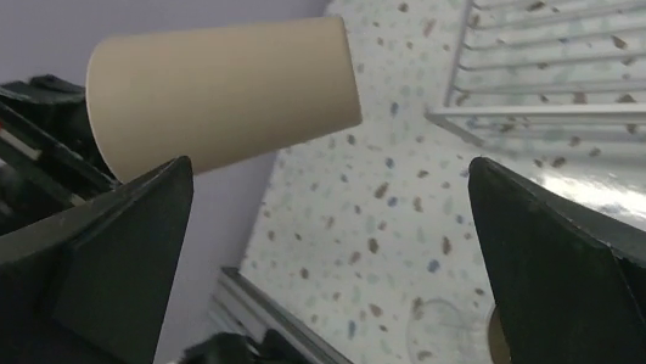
Q: After exchanging the two side halves of this picture, would the left half contain the taller beige cup?
A: no
Q: Does a leftward nudge carry the taller beige cup away from the centre or toward the centre of the image?
A: away from the centre
